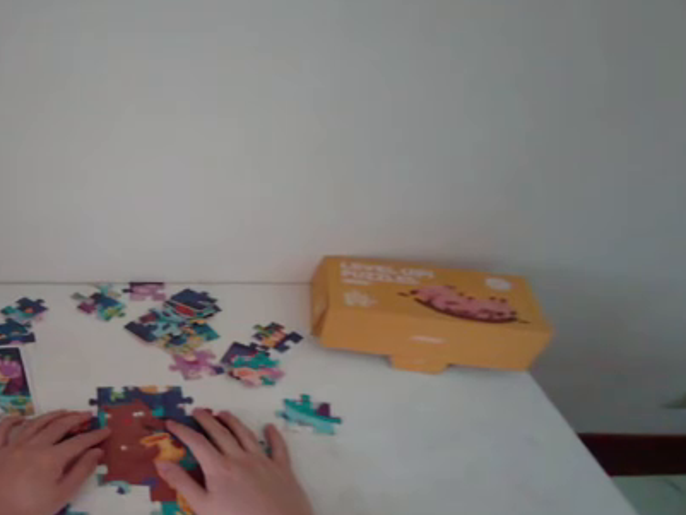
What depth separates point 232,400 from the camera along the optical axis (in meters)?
0.538

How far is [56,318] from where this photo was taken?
0.559 metres

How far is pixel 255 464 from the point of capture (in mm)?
447

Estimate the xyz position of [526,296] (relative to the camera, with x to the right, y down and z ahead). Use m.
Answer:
(0.184, 0.066, 0.739)

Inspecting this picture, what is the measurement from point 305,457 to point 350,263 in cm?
32.0

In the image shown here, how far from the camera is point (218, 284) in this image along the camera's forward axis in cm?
69.0

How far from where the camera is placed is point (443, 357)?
671mm

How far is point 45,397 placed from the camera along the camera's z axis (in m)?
0.462

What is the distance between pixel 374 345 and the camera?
25.69 inches

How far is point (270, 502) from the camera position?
401mm

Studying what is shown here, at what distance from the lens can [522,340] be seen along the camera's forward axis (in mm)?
702

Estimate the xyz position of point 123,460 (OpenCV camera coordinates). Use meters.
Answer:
(-0.183, 0.246, 0.433)

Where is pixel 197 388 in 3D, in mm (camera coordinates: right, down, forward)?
(-137, 178, 538)
